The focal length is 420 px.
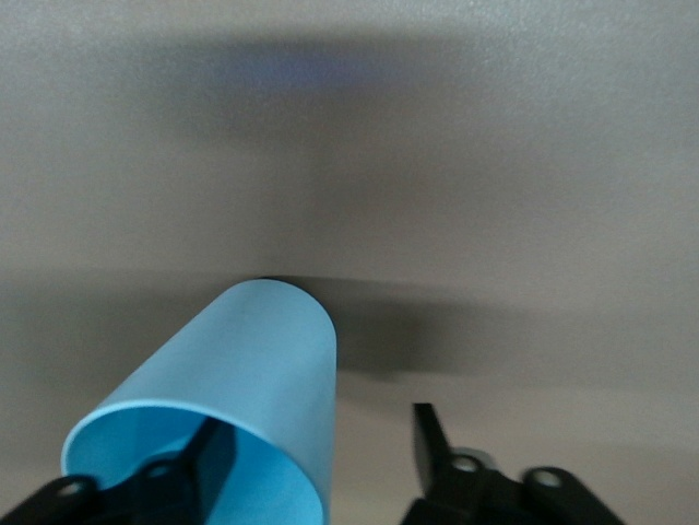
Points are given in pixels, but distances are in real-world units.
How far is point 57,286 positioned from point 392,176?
0.165 m

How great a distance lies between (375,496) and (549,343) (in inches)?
5.26

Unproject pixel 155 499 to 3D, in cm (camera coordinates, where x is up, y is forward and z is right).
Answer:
(-5.5, 9.8, -4.6)

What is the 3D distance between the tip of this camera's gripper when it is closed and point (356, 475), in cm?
9.0

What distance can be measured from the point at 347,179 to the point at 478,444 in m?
0.148

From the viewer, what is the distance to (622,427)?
0.196 metres

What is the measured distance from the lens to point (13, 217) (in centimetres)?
18.3

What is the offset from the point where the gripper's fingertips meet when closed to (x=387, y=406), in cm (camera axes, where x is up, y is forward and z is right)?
(-1.0, 4.3, 2.8)

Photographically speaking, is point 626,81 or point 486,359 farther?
point 486,359

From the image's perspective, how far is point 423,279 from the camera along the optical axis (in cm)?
17.4

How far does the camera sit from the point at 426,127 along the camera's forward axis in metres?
0.147

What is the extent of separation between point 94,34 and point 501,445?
9.68 inches

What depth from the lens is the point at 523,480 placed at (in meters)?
0.103

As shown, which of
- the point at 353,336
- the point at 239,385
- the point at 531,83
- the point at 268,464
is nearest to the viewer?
the point at 239,385

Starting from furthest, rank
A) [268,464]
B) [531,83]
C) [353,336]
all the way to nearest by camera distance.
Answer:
[353,336]
[268,464]
[531,83]

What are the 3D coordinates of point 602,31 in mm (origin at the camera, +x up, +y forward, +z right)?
(72, 129, 77)

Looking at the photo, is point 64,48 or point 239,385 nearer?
point 239,385

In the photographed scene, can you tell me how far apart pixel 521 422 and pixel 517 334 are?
5.2 centimetres

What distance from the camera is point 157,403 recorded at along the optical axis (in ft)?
0.349

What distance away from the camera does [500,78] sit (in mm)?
138

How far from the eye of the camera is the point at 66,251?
188 mm

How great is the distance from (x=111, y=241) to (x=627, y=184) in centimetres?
20.6

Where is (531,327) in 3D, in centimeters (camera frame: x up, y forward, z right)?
(-2.7, 17.8, 7.6)

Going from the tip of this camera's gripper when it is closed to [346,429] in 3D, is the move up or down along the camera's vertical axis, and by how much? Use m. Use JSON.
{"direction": "down", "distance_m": 0.025}

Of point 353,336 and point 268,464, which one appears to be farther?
point 353,336

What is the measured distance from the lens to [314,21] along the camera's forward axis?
137 millimetres

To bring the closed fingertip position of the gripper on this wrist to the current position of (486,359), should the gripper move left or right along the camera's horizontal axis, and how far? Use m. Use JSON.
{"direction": "right", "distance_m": 0.071}
